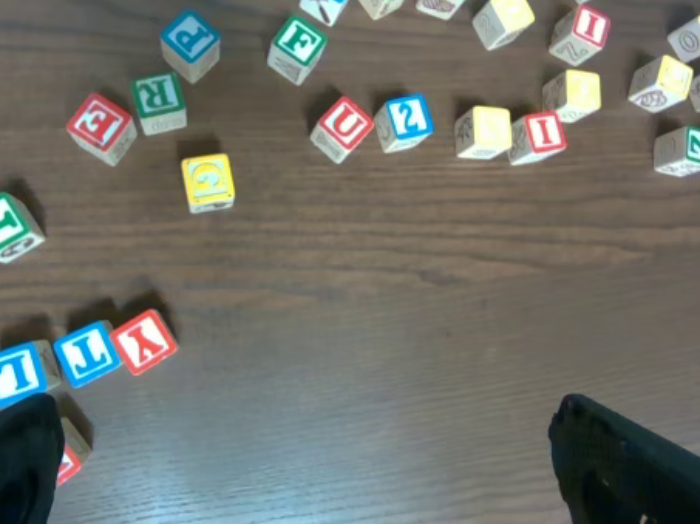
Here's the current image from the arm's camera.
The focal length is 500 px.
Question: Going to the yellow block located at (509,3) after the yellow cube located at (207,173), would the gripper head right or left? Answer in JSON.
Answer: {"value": "right"}

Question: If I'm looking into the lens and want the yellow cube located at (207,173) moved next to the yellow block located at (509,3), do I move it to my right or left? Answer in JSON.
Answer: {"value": "left"}

